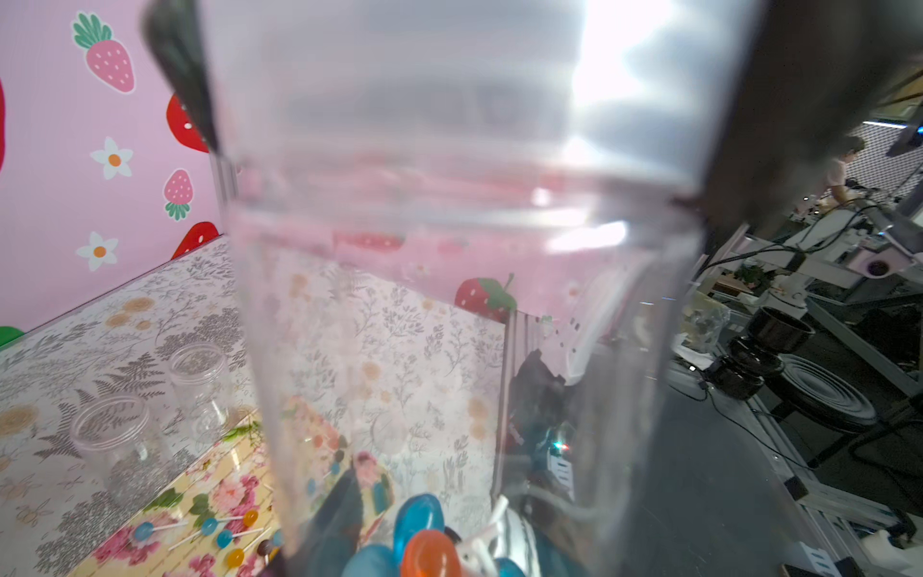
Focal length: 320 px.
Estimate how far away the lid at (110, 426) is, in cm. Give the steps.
True span ≈ 6.4 cm
Edges: (99, 399), (118, 445)
Span in pixels = √((118 − 99)² + (445 − 399)²) = 50 px
Depth = focal length × true span ÷ span in pixels = 320 × 6.4 ÷ 50 = 41.0 cm
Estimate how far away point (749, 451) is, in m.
0.590
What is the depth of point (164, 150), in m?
0.597
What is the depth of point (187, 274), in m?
0.635
